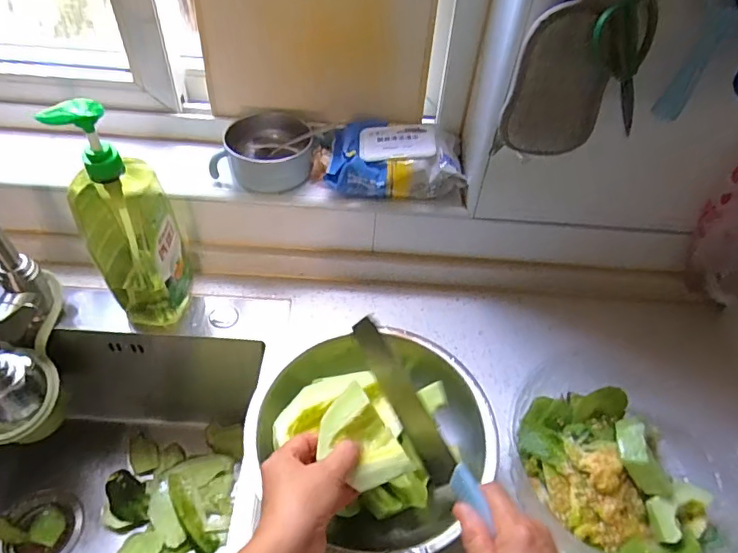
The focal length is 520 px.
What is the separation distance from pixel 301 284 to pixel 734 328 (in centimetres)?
58.4

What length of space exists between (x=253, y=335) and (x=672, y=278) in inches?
22.90

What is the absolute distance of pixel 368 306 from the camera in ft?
2.32

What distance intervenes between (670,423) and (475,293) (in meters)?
0.28

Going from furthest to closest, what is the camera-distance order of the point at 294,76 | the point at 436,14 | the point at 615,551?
the point at 294,76 > the point at 436,14 > the point at 615,551

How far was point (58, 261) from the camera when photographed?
2.438ft

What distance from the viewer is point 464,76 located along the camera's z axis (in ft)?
2.17

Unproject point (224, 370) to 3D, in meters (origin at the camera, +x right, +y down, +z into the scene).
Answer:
(-0.245, 0.159, 0.878)

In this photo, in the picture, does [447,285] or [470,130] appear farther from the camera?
[447,285]

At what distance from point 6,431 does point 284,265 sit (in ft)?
1.29

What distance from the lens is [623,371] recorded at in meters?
0.64

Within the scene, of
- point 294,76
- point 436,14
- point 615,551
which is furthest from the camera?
point 294,76

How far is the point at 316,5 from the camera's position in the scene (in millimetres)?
648

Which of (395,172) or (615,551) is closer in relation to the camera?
(615,551)

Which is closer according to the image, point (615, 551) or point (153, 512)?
point (615, 551)

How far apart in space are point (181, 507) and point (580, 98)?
27.46 inches

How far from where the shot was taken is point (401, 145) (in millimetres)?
653

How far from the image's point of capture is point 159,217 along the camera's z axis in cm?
57.5

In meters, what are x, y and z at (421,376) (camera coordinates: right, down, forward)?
(0.059, 0.112, 0.582)

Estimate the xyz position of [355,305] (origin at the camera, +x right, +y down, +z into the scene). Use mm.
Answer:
(-18, 39, 704)

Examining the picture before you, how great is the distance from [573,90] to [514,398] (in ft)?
1.14

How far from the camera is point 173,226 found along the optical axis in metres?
0.62

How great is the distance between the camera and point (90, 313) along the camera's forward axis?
27.13 inches
